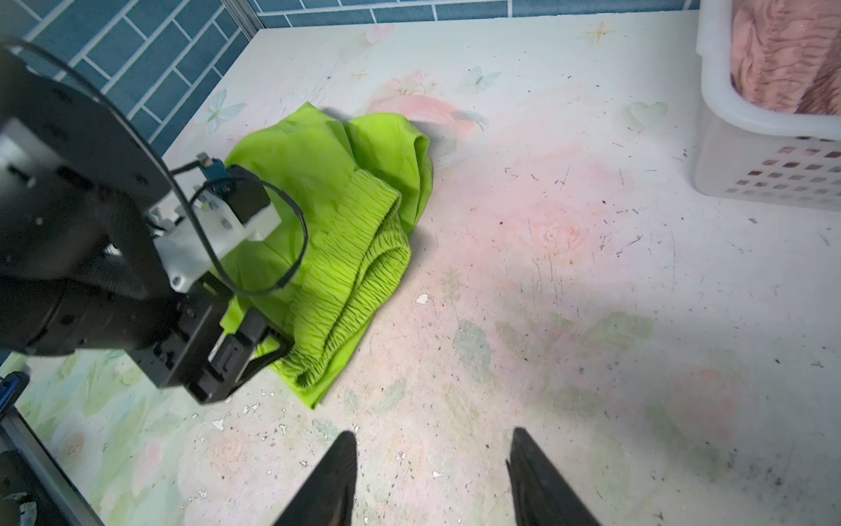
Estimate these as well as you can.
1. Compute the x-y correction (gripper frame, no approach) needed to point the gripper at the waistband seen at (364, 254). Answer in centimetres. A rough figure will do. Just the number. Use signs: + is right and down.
-6, 2
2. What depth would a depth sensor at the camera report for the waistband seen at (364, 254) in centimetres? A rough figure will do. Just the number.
27
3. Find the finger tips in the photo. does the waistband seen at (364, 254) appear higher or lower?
higher
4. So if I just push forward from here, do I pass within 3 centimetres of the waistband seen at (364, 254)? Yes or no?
no
